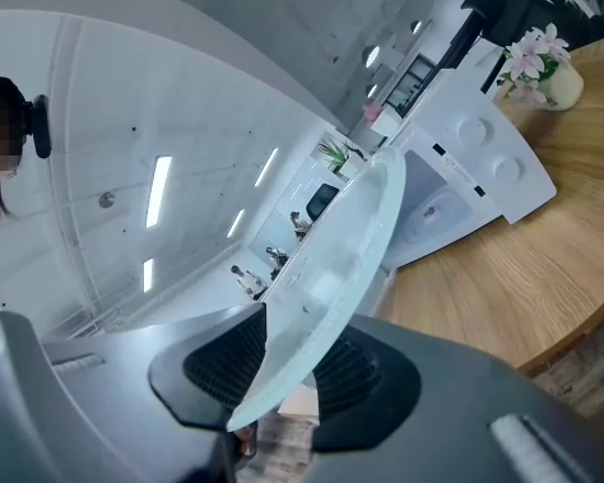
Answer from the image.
Question: Compare the depth of the surface at x=241, y=129 and the surface at x=223, y=351. Which is farther?
Answer: surface at x=241, y=129

Question: I'd like to know how much farther the surface at x=237, y=74 is than the surface at x=354, y=333 from where the camera is. [cm] Number only.
Answer: 234

Question: Calculate the distance from the surface at x=307, y=144 to the surface at x=241, y=129. [cm] Number only.
Answer: 202

Question: which one closer to camera, the surface at x=307, y=144 or the surface at x=129, y=314?
Answer: surface at x=129, y=314

